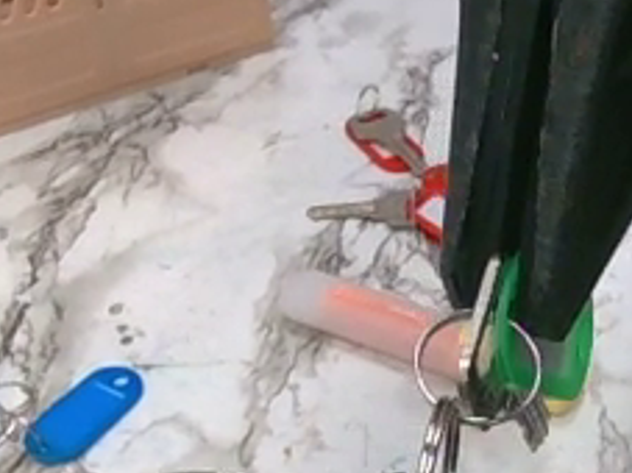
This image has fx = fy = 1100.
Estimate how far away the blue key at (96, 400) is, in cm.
39.7
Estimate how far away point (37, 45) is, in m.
0.48
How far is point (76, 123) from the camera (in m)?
0.51
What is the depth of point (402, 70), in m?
0.54
